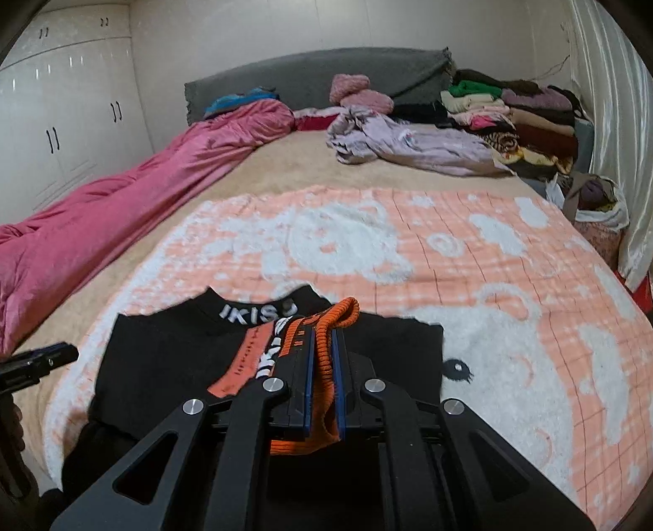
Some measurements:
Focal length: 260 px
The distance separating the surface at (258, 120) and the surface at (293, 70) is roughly 75.5 centimetres.
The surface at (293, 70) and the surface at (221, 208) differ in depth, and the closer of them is the surface at (221, 208).
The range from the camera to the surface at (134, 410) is 17.2 centimetres.
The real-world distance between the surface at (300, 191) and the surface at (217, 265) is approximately 29.3 centimetres.
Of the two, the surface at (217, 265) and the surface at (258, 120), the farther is the surface at (258, 120).
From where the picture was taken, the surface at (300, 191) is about 59.8 centimetres away.
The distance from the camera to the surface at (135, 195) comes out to 57.5 centimetres.
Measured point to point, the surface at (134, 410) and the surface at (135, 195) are 64.6 centimetres apart.
